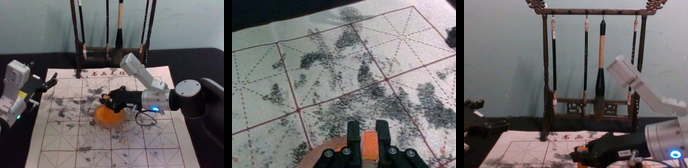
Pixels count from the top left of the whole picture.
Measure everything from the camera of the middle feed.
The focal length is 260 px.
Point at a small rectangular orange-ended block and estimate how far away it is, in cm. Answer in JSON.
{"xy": [370, 145], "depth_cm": 14.9}
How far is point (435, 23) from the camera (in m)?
0.346
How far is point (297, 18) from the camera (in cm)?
34.8
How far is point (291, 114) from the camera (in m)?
0.252
